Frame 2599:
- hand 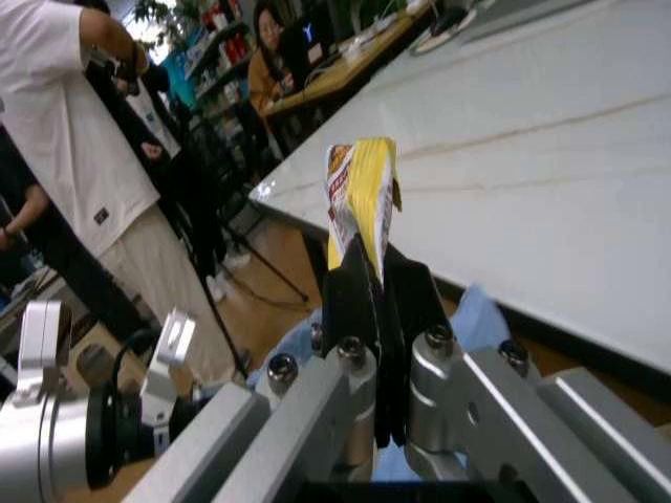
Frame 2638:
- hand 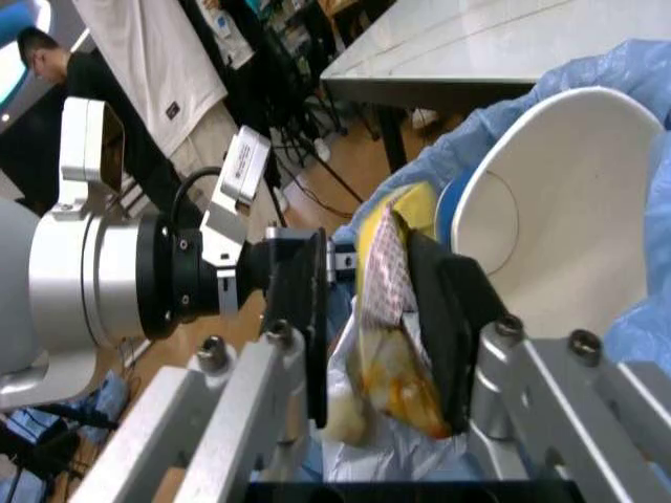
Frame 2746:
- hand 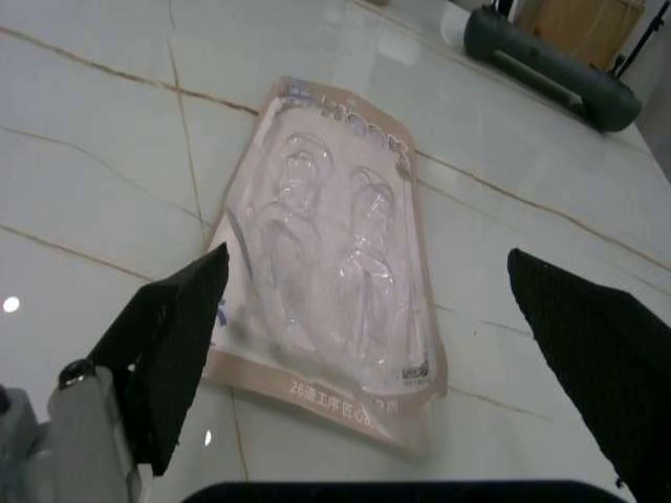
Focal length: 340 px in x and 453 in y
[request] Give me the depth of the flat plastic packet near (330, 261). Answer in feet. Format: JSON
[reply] {"value_ft": 0.5}
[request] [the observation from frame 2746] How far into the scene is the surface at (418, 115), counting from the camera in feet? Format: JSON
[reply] {"value_ft": 0.9}
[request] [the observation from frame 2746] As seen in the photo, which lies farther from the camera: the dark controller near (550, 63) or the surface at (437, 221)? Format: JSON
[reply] {"value": "dark controller near (550, 63)"}
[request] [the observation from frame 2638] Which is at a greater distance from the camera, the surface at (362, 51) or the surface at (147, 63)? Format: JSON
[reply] {"value": "surface at (147, 63)"}
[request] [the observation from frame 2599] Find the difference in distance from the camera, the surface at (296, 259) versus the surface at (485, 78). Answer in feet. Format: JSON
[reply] {"value_ft": 5.4}
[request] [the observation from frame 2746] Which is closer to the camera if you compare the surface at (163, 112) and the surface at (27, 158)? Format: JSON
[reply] {"value": "surface at (27, 158)"}
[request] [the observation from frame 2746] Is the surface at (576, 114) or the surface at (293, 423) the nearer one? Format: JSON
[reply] {"value": "surface at (293, 423)"}
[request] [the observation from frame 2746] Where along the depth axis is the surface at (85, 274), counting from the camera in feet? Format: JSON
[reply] {"value_ft": 0.4}
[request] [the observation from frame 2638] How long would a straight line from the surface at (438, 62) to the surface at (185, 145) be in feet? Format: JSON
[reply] {"value_ft": 3.3}
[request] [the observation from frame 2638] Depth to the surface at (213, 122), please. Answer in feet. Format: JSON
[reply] {"value_ft": 3.9}
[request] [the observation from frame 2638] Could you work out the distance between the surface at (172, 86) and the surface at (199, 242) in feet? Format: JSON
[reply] {"value_ft": 3.4}
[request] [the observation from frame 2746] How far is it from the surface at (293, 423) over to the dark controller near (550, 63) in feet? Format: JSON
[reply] {"value_ft": 1.5}
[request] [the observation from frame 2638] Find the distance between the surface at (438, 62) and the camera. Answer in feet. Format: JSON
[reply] {"value_ft": 1.4}
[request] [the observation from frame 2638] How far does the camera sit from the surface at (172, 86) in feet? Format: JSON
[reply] {"value_ft": 3.7}
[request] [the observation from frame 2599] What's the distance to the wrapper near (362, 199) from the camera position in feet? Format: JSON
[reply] {"value_ft": 0.4}
